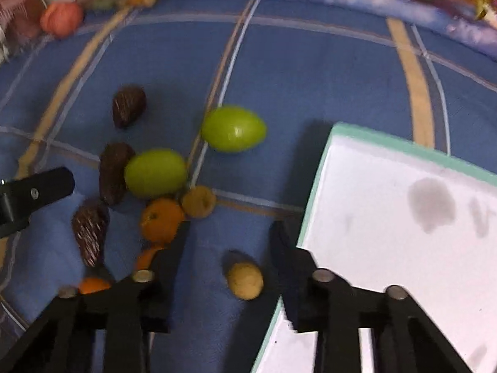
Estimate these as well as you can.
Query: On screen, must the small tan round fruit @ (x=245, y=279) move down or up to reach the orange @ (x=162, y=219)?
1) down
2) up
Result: 2)
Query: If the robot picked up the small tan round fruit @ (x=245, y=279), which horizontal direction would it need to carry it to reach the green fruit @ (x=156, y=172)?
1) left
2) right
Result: 1)
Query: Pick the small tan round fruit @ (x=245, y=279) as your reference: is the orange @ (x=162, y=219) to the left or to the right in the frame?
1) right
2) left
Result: 2)
